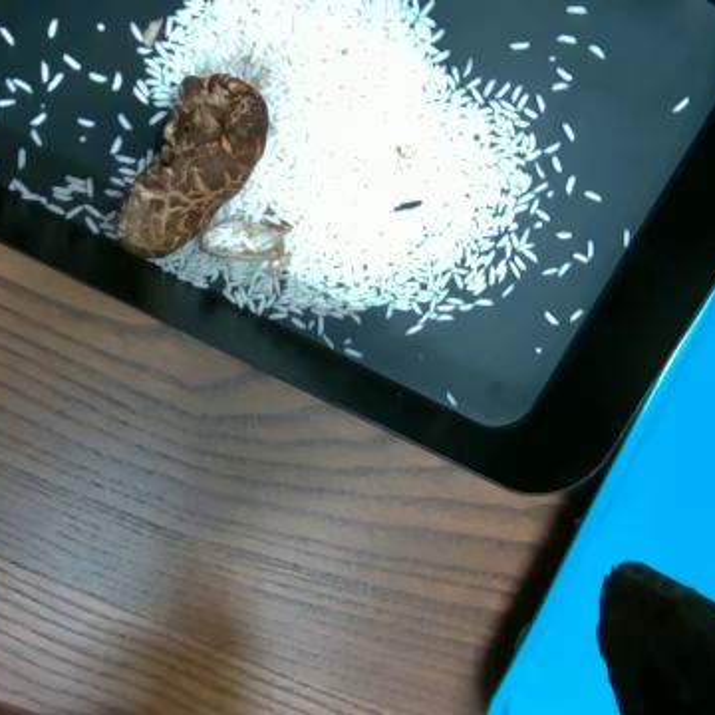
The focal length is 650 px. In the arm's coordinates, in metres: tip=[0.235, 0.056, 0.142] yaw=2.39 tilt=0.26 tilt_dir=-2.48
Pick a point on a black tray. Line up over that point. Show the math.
Black tray: at (314, 388)
Where the gripper would land: (278, 384)
Gap right in the picture: about 0.012 m
Gap up in the picture: about -0.003 m
Picture right, in the arm's axes = (cos(yaw), sin(yaw)) = (cos(2.39), sin(2.39)) = (-0.731, 0.683)
Picture up, in the arm's axes = (-sin(yaw), cos(yaw)) = (-0.683, -0.731)
Move = gap right * picture right + gap up * picture up = 0.012 * (-0.731, 0.683) + (-0.003) * (-0.683, -0.731) = (-0.007, 0.010) m
New position = tip + move = (0.235, 0.056) + (-0.007, 0.010) = (0.228, 0.066) m
Distance to move = sqrt((-0.007)^2 + 0.010^2) = 0.012 m
Lined up already (within 0.02 m)? 0.012 < 0.02, so yes
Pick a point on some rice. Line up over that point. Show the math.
Rice: at (394, 159)
Where the gripper would land: (278, 384)
Gap right in the picture: about 0.039 m
Gap up in the picture: about 0.075 m
Picture right, in the arm's axes = (cos(yaw), sin(yaw)) = (cos(2.39), sin(2.39)) = (-0.731, 0.683)
Picture up, in the arm's axes = (-sin(yaw), cos(yaw)) = (-0.683, -0.731)
Move = gap right * picture right + gap up * picture up = 0.039 * (-0.731, 0.683) + 0.075 * (-0.683, -0.731) = (-0.080, -0.028) m
New position = tip + move = (0.235, 0.056) + (-0.080, -0.028) = (0.155, 0.028) m
Distance to move = sqrt((-0.080)^2 + (-0.028)^2) = 0.085 m
Lined up already (within 0.02 m)? 0.085 >= 0.02, so no
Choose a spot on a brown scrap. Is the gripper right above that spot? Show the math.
Brown scrap: at (197, 159)
Where the gripper would land: (278, 384)
Gap right in the picture: about -0.026 m
Gap up in the picture: about 0.072 m
Picture right, in the arm's axes = (cos(yaw), sin(yaw)) = (cos(2.39), sin(2.39)) = (-0.731, 0.683)
Picture up, in the arm's axes = (-sin(yaw), cos(yaw)) = (-0.683, -0.731)
Move = gap right * picture right + gap up * picture up = -0.026 * (-0.731, 0.683) + 0.072 * (-0.683, -0.731) = (-0.030, -0.070) m
New position = tip + move = (0.235, 0.056) + (-0.030, -0.070) = (0.205, -0.014) m
Distance to move = sqrt((-0.030)^2 + (-0.070)^2) = 0.076 m
Lined up (within 0.02 m)? 0.076 >= 0.02, so no
